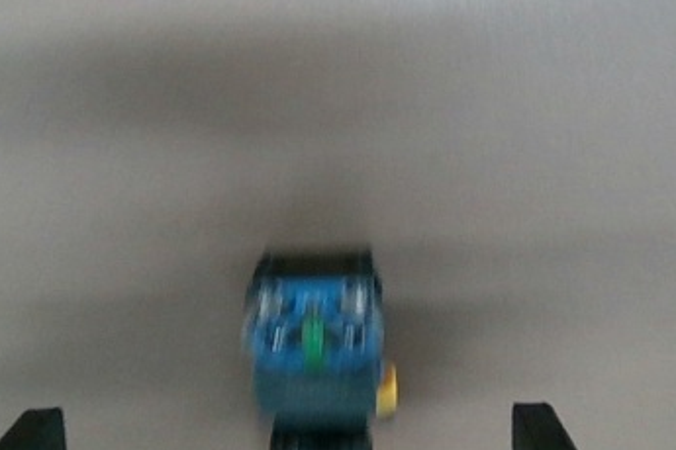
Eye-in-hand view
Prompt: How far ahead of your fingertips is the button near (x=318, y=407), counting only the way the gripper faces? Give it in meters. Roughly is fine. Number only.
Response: 0.04

